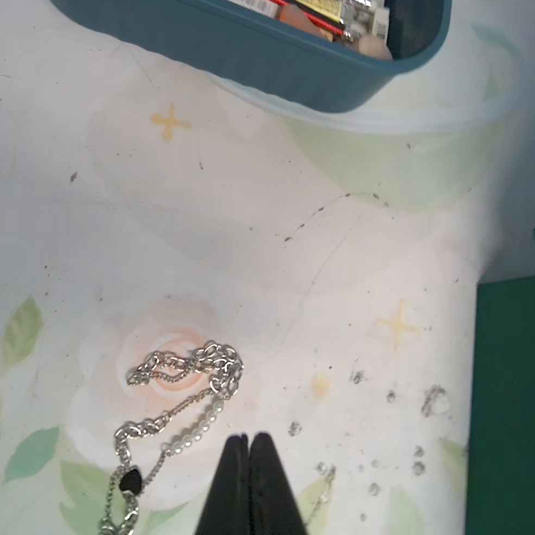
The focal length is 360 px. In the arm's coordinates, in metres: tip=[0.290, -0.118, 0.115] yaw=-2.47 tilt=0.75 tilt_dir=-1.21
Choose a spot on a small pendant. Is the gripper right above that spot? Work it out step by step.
Small pendant: pixel (132, 479)
Spot straight below the gripper: (195, 383)
Offset right in the image: about -0.028 m
Offset up in the image: about -0.039 m
Image right, in the arm's axes = (cos(yaw), sin(yaw)) = (cos(-2.47), sin(-2.47)) = (-0.783, -0.622)
Image up, in the arm's axes = (-sin(yaw), cos(yaw)) = (0.622, -0.783)
Move = offset right * image right + offset up * image up = -0.028 * (-0.783, -0.622) + (-0.039) * (0.622, -0.783) = (-0.002, 0.048) m
Target = tip + move = (0.290, -0.118) + (-0.002, 0.048) = (0.288, -0.070) m
Distance to move = sqrt((-0.002)^2 + 0.048^2) = 0.048 m
Lined up (within 0.02 m)? 0.048 >= 0.02, so no
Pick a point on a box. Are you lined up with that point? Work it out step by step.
Box: pixel (128, 2)
Spot straight below the gripper: (195, 383)
Offset right in the image: about -0.044 m
Offset up in the image: about 0.174 m
Image right, in the arm's axes = (cos(yaw), sin(yaw)) = (cos(-2.47), sin(-2.47)) = (-0.783, -0.622)
Image up, in the arm's axes = (-sin(yaw), cos(yaw)) = (0.622, -0.783)
Move = offset right * image right + offset up * image up = -0.044 * (-0.783, -0.622) + 0.174 * (0.622, -0.783) = (0.143, -0.109) m
Target = tip + move = (0.290, -0.118) + (0.143, -0.109) = (0.433, -0.227) m
Distance to move = sqrt(0.143^2 + (-0.109)^2) = 0.180 m
Lined up (within 0.02 m)? 0.180 >= 0.02, so no
